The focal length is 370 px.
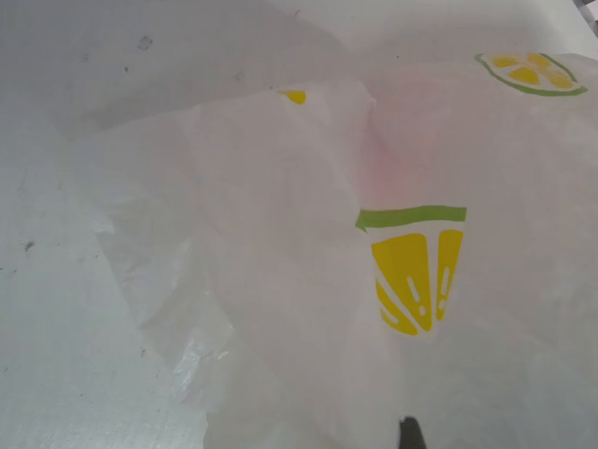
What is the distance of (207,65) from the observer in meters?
0.192

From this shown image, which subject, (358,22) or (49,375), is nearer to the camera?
(49,375)

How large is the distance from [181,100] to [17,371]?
0.123 meters

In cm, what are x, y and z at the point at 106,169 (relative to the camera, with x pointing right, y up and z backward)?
(-7.9, 2.1, -17.8)

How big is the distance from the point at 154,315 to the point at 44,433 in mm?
57

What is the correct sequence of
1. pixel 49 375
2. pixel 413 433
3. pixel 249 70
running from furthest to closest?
pixel 249 70
pixel 49 375
pixel 413 433

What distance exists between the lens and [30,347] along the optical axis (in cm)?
17.5

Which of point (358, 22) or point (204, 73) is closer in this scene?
point (204, 73)

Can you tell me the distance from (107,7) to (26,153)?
65 millimetres

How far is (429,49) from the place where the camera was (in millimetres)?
245

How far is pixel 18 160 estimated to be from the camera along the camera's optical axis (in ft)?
0.557

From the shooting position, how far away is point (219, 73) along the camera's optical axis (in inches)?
7.64

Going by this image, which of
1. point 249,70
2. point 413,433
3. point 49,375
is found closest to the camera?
point 413,433

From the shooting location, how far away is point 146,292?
18.5 centimetres

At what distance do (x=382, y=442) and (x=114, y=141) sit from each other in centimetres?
15.8

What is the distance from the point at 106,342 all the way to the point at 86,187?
0.208 feet

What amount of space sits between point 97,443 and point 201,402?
0.140 feet

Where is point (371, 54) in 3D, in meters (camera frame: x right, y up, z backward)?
(0.047, 0.100, -0.227)

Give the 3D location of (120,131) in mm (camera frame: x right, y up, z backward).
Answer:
(-74, 37, -179)

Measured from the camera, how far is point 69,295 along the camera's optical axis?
178 millimetres

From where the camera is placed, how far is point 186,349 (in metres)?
0.191

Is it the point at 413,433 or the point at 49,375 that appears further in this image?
the point at 49,375

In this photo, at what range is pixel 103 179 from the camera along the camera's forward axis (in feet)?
0.585
